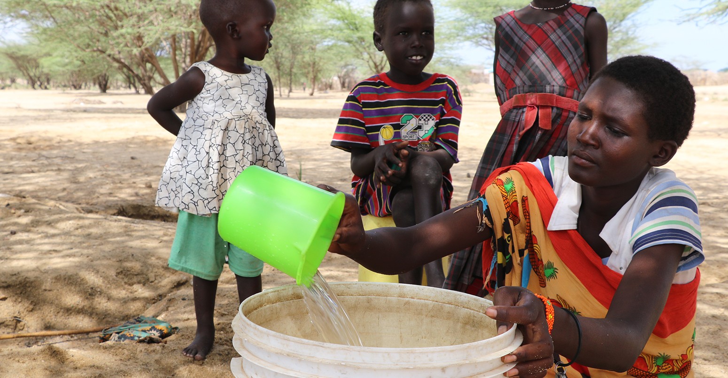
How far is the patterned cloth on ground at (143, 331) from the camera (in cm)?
231.2
